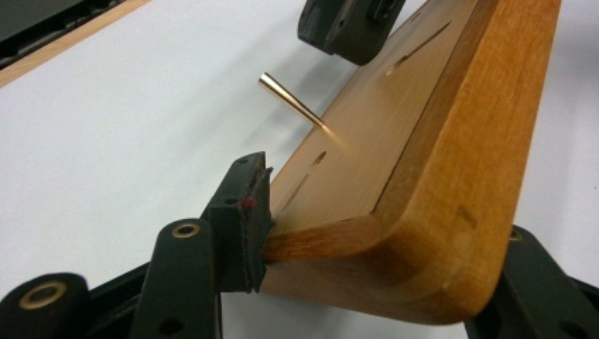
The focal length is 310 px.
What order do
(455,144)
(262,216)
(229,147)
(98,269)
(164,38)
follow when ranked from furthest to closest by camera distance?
(164,38) > (229,147) > (98,269) > (262,216) > (455,144)

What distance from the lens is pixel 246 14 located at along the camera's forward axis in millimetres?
314

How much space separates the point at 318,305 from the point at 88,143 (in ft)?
0.66

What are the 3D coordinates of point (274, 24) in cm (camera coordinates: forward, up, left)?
(29.4, 14.0, 2.4)

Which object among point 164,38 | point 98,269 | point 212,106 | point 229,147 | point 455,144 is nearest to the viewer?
point 455,144

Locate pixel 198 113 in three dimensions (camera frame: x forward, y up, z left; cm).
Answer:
(22.7, 4.2, 7.5)

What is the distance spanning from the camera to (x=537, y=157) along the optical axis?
0.553 feet

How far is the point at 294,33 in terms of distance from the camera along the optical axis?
0.28m

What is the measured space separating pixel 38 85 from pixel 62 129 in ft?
0.27

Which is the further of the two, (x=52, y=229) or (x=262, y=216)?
(x=52, y=229)

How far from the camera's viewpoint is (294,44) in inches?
10.55

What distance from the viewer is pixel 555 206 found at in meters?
0.15

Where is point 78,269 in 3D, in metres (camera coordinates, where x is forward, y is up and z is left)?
(0.161, -0.052, 0.117)

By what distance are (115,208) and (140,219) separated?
21mm

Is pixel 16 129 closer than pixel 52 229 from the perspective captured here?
No

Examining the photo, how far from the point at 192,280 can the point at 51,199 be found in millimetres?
192

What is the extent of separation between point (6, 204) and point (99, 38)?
0.20m

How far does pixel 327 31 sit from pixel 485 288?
0.459 feet

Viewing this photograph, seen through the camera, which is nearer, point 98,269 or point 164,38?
point 98,269

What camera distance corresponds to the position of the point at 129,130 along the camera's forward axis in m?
0.22

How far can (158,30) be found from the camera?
12.42 inches

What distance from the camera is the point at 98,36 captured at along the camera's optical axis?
0.32 meters

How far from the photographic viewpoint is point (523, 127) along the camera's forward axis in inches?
2.39
